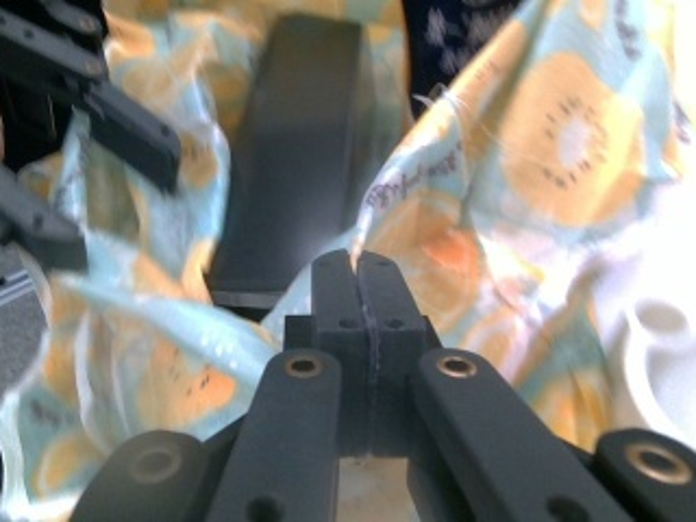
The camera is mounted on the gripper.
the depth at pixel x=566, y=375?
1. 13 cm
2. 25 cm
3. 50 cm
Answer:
1
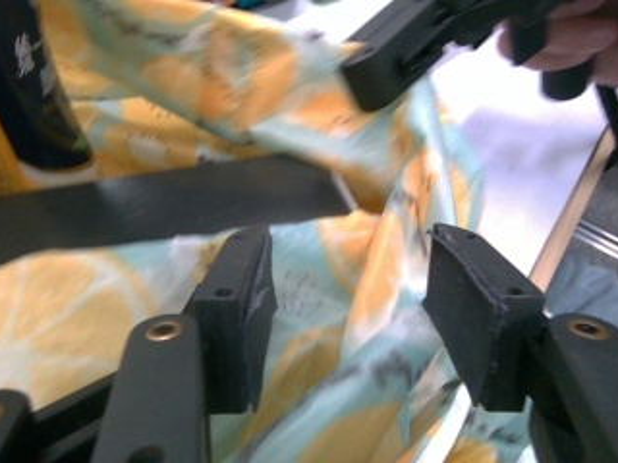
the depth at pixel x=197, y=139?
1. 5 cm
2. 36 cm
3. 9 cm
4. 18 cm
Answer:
4
